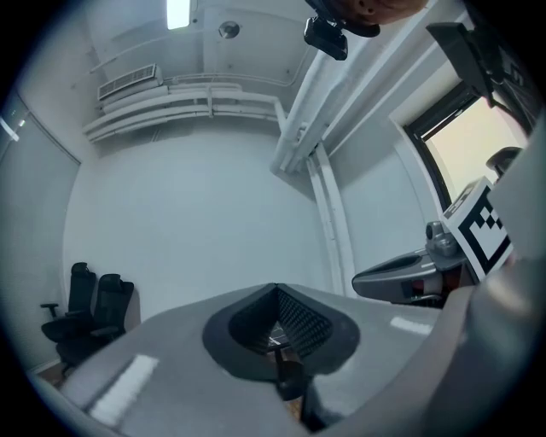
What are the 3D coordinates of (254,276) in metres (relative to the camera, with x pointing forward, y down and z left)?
(1.119, 0.530, 0.180)

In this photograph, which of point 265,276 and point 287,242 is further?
point 287,242

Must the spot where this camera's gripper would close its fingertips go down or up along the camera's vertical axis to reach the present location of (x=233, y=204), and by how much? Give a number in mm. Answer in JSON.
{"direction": "up", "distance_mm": 195}

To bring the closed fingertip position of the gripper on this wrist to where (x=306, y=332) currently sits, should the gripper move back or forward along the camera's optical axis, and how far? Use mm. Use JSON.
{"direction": "back", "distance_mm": 42}

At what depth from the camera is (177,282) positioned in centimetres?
91.0

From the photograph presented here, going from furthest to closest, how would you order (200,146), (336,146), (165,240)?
(200,146) → (336,146) → (165,240)

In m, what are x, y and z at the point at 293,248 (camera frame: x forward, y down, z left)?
(1.295, 0.311, -0.193)

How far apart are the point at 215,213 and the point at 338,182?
1.25m

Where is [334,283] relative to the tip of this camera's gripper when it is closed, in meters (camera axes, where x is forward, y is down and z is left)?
(0.876, 0.512, -0.516)

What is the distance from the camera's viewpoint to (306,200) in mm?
1506

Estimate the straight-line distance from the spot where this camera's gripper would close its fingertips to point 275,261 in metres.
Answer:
1.16

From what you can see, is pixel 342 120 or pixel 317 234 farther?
pixel 317 234

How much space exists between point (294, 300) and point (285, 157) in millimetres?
1457

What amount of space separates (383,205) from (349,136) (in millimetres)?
687

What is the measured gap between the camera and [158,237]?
0.95 m

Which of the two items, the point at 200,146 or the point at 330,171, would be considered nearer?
the point at 330,171

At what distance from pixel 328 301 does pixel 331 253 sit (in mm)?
1082

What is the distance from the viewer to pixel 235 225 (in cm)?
119.6

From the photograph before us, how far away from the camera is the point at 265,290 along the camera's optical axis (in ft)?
0.33

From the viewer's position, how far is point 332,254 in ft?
3.34

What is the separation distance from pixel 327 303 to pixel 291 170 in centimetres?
155.6

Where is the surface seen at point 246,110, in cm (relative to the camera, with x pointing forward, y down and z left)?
(126.0, -130.0, 33.7)

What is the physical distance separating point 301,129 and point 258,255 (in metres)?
1.33

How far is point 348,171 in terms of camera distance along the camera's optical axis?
41.38 inches

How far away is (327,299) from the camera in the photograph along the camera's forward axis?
7.8 centimetres

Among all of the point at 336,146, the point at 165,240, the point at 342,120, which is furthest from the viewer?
the point at 336,146

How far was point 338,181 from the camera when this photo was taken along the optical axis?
118.4 centimetres
